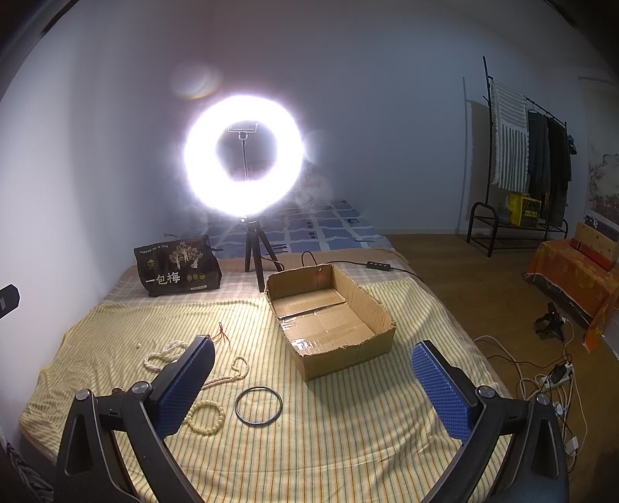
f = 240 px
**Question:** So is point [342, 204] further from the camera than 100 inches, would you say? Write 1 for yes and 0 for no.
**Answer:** 0

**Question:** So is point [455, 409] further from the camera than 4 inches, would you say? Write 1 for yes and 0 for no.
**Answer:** 0

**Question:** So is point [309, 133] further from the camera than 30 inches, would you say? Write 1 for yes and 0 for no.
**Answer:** 1

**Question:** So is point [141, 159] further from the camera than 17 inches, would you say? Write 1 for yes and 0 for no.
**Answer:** 1

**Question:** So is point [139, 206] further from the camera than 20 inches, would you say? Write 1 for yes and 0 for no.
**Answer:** 1

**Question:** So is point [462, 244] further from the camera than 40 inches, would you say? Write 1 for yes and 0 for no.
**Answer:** 1

